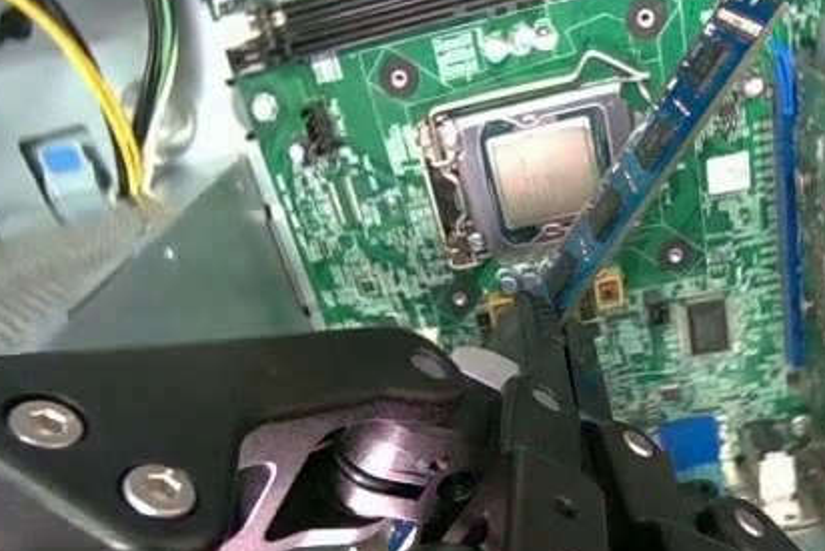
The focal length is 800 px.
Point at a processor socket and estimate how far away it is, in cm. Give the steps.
Location: (535, 175)
Endpoints: (523, 99), (544, 246)
Size in pixels = √((544 − 523)² + (246 − 99)²) = 148 px
Actual size ≈ 4.6 cm
Distance = focal length × actual size / size in pixels = 800 × 4.6 / 148 = 24.9 cm
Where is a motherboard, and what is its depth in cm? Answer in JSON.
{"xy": [387, 103], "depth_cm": 24.5}
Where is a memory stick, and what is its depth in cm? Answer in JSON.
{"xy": [655, 145], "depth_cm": 17.5}
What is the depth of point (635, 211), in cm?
17.3
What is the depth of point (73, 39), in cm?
20.8
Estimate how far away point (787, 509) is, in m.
0.28
